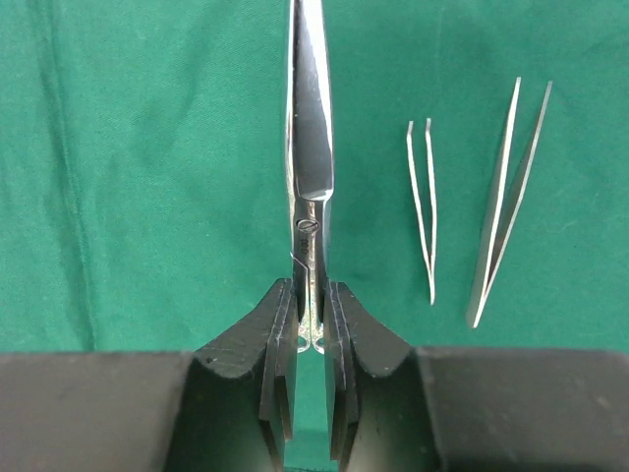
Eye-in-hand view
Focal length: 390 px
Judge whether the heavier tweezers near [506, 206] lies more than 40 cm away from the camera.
No.
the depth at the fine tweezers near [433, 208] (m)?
0.198
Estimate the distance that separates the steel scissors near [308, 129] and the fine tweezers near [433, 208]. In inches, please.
4.4
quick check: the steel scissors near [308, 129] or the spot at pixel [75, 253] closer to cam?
steel scissors near [308, 129]
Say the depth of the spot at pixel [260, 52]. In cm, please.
16.8
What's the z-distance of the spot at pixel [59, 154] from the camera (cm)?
17.4
